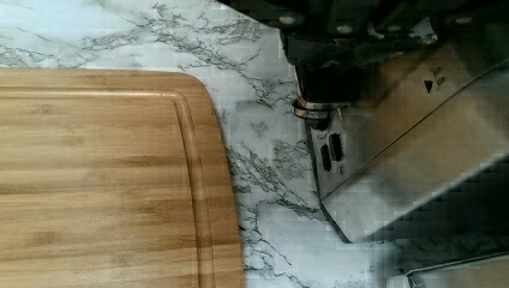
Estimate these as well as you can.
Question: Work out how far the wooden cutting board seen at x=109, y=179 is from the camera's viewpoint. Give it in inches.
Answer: 8.9

